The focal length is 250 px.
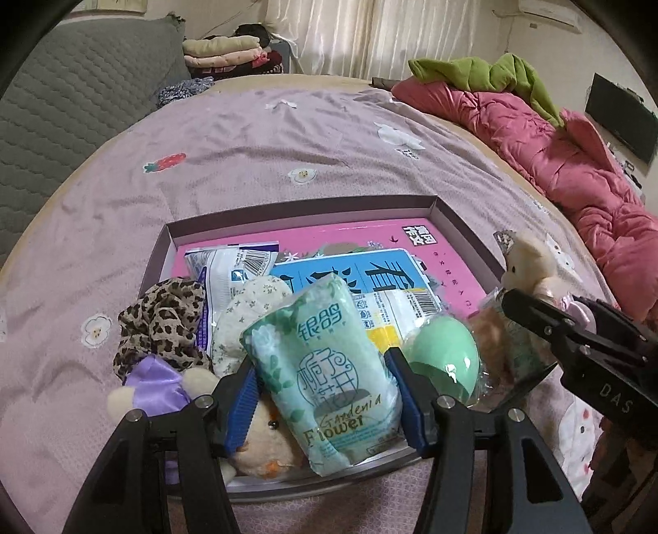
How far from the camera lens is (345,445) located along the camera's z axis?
84mm

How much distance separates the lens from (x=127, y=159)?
323mm

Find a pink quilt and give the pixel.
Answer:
[576,164]

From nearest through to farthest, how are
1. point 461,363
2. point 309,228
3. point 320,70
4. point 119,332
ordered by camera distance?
1. point 461,363
2. point 119,332
3. point 309,228
4. point 320,70

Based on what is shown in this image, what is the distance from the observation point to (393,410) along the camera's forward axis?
0.08m

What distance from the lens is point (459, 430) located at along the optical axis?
5.9 cm

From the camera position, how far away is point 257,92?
0.60 metres

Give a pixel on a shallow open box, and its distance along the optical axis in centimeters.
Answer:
(448, 214), 25.1 centimeters

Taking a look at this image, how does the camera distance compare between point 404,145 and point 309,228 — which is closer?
point 309,228

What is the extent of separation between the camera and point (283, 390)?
3.62 inches

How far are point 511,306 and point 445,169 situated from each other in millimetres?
335

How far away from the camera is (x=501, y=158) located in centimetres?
55.1

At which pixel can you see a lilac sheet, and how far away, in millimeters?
(255, 136), 366 millimeters

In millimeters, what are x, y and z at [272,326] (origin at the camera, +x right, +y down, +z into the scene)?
(-22, 16, 99)

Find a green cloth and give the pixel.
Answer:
(485,72)

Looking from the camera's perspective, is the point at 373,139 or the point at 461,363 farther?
the point at 373,139

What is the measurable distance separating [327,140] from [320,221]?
0.720 feet

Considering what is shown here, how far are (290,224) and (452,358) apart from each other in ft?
0.63

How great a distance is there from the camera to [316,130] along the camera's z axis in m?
0.40

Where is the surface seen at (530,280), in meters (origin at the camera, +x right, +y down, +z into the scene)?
(0.126, -0.004, 0.118)

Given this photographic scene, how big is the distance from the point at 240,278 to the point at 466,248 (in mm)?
217
